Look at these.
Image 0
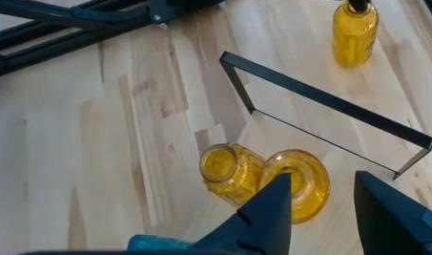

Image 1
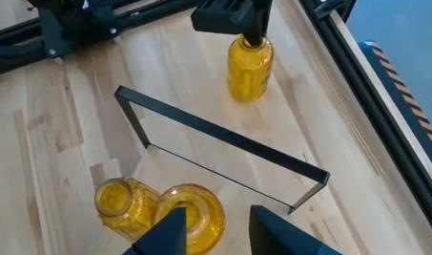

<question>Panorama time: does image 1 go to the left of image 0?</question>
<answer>No</answer>
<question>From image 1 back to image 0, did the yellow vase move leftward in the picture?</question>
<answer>No</answer>
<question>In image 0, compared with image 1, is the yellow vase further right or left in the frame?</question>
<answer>Right</answer>
